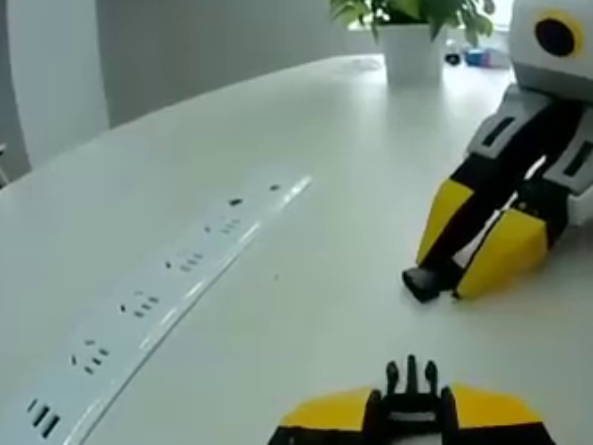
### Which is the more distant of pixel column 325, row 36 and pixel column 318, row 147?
Pixel column 325, row 36 is more distant.

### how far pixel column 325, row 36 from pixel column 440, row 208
It's about 227.9 centimeters.

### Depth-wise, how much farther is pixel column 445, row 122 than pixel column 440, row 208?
Just about 24.0 centimeters.

